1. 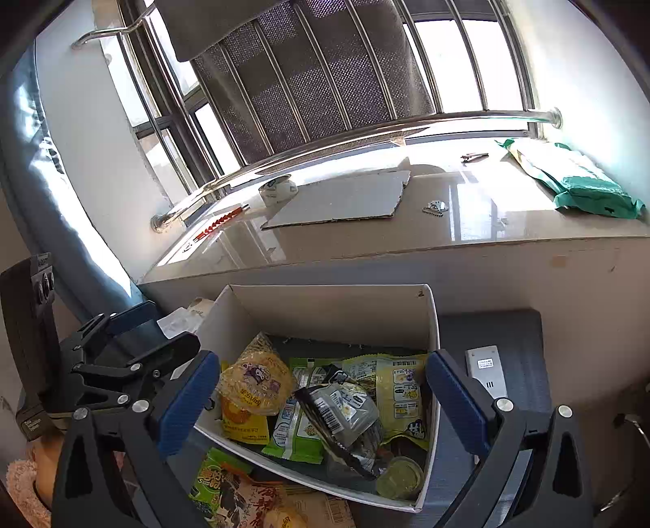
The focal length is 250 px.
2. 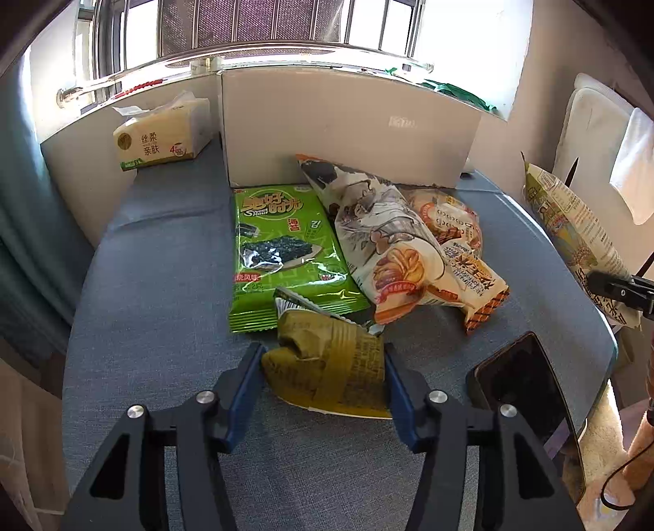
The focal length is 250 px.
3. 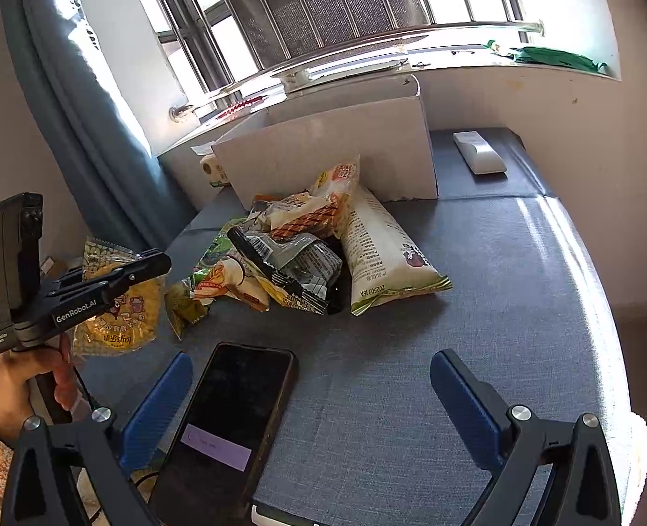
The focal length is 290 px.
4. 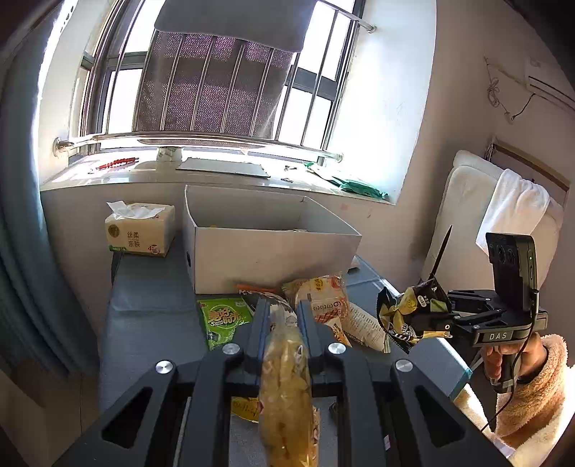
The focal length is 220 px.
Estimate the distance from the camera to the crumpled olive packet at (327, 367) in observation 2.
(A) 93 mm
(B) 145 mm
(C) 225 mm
(A) 93 mm
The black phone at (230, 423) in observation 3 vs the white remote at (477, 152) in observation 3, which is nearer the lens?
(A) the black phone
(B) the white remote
(A) the black phone
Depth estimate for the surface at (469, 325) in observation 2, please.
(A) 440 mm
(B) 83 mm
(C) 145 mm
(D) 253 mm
(C) 145 mm
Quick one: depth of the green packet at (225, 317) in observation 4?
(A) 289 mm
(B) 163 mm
(A) 289 mm
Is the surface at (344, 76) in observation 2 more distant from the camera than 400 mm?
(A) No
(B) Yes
(A) No
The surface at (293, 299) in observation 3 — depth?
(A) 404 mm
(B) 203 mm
(B) 203 mm
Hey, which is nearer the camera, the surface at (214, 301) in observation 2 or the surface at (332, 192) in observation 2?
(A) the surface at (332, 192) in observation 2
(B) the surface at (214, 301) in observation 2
(B) the surface at (214, 301) in observation 2
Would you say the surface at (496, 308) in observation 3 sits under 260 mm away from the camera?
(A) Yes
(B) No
(A) Yes
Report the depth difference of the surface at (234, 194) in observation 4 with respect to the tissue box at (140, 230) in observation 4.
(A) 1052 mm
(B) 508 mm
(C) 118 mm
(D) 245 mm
(C) 118 mm
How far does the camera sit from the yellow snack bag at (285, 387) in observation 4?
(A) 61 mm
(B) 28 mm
(A) 61 mm
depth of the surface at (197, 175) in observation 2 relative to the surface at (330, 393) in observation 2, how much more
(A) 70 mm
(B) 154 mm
(B) 154 mm
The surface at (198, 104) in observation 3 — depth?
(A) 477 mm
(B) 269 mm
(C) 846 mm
(C) 846 mm
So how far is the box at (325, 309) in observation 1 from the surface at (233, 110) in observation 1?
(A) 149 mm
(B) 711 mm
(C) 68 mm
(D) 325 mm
(B) 711 mm
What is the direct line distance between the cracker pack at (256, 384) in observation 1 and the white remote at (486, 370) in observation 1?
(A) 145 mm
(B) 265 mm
(B) 265 mm
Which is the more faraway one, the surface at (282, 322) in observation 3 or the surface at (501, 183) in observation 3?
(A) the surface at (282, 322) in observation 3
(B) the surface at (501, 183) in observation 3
(B) the surface at (501, 183) in observation 3
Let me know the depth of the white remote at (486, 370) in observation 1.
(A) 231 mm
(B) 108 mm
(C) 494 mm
(A) 231 mm
